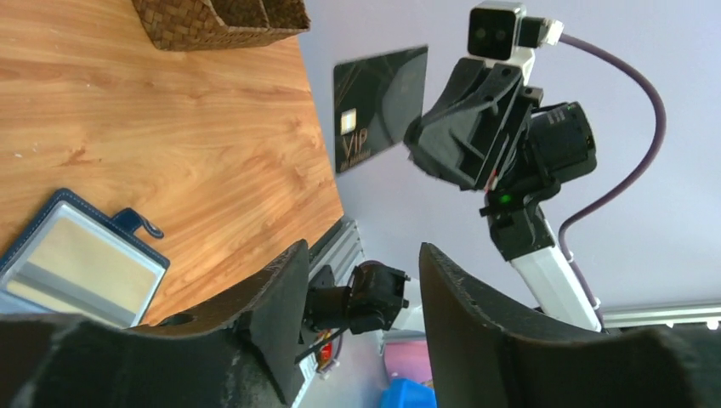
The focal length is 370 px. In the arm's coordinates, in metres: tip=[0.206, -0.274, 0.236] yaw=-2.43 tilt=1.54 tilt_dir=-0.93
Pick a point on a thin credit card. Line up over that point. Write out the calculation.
Thin credit card: pixel (379, 82)
Spot straight below the gripper: (20, 313)
Error right in the image ≈ -0.011 m (as if seen from straight overhead; perspective puts the point's pixel right of the landing spot)
Error up in the image ≈ 0.090 m
Image right, in the arm's axes = (cos(yaw), sin(yaw)) = (cos(-2.43), sin(-2.43)) = (-0.757, -0.653)
Image up, in the arm's axes = (-sin(yaw), cos(yaw)) = (0.653, -0.757)
Move = error right · image right + error up · image up = -0.011 · (-0.757, -0.653) + 0.090 · (0.653, -0.757) = (0.067, -0.061) m
New position = tip + move = (0.206, -0.274) + (0.067, -0.061) = (0.273, -0.335) m
Length of the move = √(0.067² + (-0.061)²) = 0.091 m
Already lined up (within 0.02 m)? 0.091 ≥ 0.02, so no
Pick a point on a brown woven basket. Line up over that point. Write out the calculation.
Brown woven basket: pixel (189, 25)
Spot straight below the gripper: (20, 313)
Error right in the image ≈ -0.014 m (as if seen from straight overhead; perspective puts the point's pixel right of the landing spot)
Error up in the image ≈ 0.266 m
Image right, in the arm's axes = (cos(yaw), sin(yaw)) = (cos(-2.43), sin(-2.43)) = (-0.757, -0.653)
Image up, in the arm's axes = (-sin(yaw), cos(yaw)) = (0.653, -0.757)
Move = error right · image right + error up · image up = -0.014 · (-0.757, -0.653) + 0.266 · (0.653, -0.757) = (0.184, -0.192) m
New position = tip + move = (0.206, -0.274) + (0.184, -0.192) = (0.390, -0.466) m
Length of the move = √(0.184² + (-0.192)²) = 0.266 m
Already lined up (within 0.02 m)? 0.266 ≥ 0.02, so no
